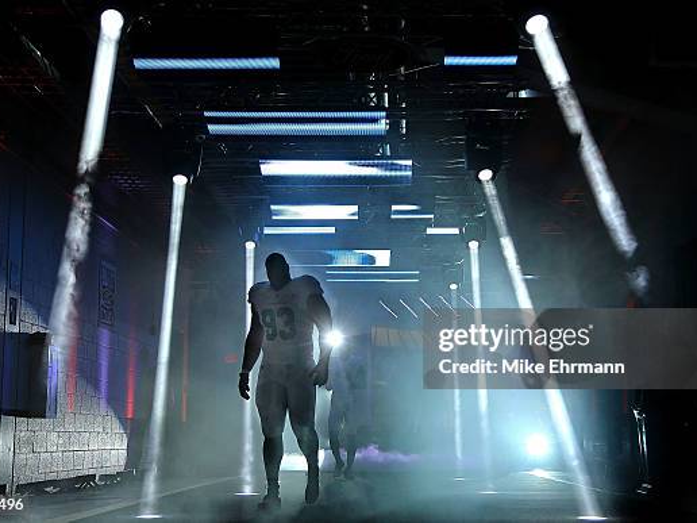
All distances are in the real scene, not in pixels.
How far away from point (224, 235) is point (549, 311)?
21.2 ft

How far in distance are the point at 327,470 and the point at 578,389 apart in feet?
19.0

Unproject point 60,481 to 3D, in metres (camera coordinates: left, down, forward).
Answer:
(3.07, 2.34, 11.19)

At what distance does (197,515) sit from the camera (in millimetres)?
6449

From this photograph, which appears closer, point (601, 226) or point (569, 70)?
point (569, 70)

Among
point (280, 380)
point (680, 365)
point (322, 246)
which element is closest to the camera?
point (280, 380)

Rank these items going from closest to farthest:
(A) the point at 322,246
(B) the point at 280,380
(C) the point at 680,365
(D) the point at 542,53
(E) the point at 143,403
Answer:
1. (B) the point at 280,380
2. (D) the point at 542,53
3. (C) the point at 680,365
4. (E) the point at 143,403
5. (A) the point at 322,246

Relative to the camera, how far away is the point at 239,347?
18438 millimetres

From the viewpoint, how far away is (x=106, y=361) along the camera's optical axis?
44.5 ft

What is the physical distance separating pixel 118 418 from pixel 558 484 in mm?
6056

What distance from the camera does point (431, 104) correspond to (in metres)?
10.9

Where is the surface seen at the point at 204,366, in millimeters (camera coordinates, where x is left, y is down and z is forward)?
(2466, 1806, 18031)

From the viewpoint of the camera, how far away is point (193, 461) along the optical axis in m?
15.6

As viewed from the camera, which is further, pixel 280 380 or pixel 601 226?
pixel 601 226

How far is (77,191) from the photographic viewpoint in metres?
11.9

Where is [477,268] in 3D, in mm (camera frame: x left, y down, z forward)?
(-2384, 125, 19437)

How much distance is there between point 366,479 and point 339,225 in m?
7.11

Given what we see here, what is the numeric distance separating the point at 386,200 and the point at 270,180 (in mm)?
2089

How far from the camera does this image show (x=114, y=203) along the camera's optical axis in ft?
44.4

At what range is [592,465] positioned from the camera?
15.3 meters

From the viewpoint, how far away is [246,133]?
12141 mm

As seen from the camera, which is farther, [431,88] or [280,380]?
[431,88]

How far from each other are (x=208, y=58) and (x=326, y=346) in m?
3.05
